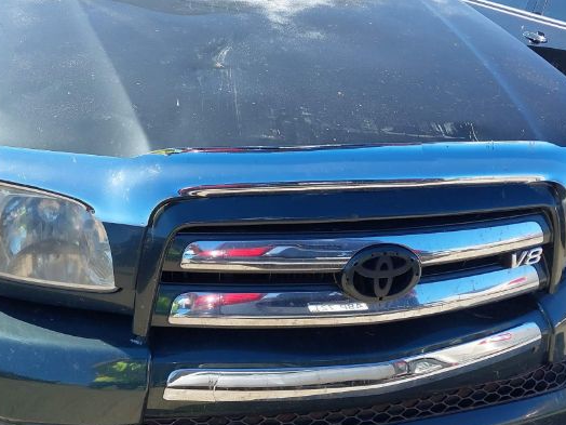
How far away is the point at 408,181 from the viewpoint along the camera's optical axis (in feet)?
5.88

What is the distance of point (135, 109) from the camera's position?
184 cm

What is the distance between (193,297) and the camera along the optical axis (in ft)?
5.67

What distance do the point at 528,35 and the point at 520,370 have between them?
4.08 meters

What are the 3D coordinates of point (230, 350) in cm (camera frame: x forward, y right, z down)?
(177, -13, 33)

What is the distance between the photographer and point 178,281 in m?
1.74

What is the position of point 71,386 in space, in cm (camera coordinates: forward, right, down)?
(167, -48, 39)

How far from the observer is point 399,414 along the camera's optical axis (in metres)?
1.99

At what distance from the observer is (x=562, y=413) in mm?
2181

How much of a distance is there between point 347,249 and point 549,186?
63 cm

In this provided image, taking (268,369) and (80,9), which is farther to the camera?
(80,9)

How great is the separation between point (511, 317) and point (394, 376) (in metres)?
0.41

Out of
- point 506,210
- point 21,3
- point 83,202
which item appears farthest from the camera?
point 21,3

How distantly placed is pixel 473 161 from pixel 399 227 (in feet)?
0.84

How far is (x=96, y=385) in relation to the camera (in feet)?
5.52

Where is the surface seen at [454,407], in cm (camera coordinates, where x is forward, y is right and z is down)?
(206, 46, 52)

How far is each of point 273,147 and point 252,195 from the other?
0.47 ft

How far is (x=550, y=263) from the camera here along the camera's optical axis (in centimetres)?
211

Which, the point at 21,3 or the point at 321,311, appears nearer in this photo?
the point at 321,311

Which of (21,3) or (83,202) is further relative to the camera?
(21,3)

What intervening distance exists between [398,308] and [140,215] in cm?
68

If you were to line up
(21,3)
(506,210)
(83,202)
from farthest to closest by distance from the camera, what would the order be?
(21,3)
(506,210)
(83,202)

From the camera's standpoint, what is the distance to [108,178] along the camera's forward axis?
1659 millimetres
